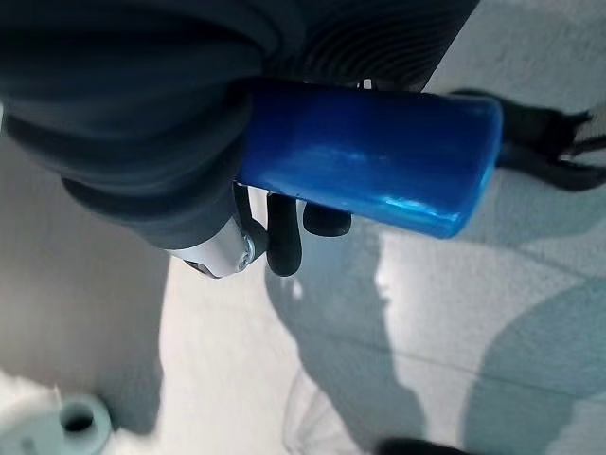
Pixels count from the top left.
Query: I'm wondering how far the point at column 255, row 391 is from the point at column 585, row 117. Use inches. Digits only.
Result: 22.7
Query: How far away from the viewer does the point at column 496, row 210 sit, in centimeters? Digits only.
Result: 39.9
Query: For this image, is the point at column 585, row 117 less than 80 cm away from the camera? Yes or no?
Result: yes
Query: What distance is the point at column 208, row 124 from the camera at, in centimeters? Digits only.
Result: 6.1
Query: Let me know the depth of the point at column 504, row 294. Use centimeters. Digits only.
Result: 41.2
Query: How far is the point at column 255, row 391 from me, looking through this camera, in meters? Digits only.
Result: 0.470
